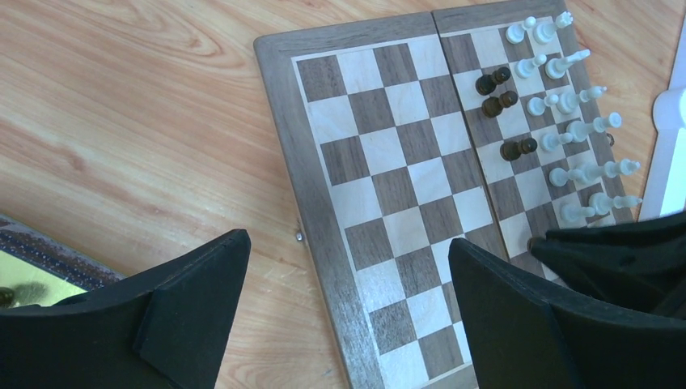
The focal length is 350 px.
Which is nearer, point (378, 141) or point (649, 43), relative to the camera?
point (378, 141)

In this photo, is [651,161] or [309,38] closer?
[309,38]

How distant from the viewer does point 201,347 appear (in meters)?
0.105

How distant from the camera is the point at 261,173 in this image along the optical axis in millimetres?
258

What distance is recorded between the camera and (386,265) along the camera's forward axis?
9.86 inches

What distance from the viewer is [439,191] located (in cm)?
26.6

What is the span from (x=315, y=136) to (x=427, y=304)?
0.146 metres

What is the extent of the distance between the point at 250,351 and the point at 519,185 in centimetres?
24.4

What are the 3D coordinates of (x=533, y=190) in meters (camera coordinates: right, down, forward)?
(0.154, -0.007, 0.290)

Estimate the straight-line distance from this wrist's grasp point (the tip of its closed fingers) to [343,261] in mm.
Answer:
97

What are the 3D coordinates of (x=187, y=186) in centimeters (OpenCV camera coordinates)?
(-11.3, -0.8, 24.4)

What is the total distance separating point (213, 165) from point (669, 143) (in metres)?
0.440

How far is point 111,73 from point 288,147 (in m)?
0.132

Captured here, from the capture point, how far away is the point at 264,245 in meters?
0.254

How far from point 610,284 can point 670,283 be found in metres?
0.036

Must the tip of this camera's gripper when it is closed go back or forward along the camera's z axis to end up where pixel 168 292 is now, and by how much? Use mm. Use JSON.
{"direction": "back", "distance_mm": 64}

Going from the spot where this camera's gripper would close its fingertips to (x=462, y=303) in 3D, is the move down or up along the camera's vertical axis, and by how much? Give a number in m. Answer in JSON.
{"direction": "down", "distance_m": 0.021}

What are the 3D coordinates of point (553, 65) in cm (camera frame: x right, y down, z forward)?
(17.7, -11.5, 29.9)

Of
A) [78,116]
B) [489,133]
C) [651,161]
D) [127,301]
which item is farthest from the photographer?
[651,161]

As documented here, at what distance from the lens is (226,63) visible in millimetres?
258

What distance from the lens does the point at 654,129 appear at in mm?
371

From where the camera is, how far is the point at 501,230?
0.277m

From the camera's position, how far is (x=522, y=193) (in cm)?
28.6

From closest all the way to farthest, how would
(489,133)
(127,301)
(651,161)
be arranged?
(127,301) < (489,133) < (651,161)

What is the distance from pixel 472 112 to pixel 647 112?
0.240 m

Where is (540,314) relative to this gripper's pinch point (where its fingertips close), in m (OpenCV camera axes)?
(0.043, 0.007, -0.072)

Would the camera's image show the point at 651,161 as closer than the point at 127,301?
No
